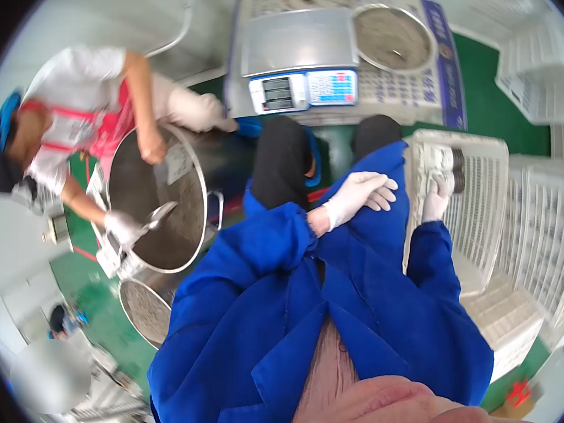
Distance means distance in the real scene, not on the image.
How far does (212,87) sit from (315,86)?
565mm

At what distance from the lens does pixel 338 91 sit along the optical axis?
490 millimetres

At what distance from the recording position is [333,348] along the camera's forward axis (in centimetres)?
21.2

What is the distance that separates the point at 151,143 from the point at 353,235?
0.570 meters

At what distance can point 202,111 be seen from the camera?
0.559 m

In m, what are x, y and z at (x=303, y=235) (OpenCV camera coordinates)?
(0.037, 0.041, 0.372)

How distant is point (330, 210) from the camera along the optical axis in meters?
0.381

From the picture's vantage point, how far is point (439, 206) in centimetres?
42.9

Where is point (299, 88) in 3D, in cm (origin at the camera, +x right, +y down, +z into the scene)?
(4.2, -32.6, 50.5)

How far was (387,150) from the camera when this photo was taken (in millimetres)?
415

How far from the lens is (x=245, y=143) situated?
832 mm

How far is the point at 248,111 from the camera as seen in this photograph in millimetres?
584

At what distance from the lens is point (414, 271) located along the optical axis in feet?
1.433

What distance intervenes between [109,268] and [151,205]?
17.29 inches

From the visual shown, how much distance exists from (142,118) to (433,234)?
810 mm

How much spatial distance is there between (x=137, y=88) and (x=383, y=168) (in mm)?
662

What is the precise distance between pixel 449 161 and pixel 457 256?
1.636 ft

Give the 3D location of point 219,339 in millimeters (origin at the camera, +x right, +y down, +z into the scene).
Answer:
(-74, 145, 208)
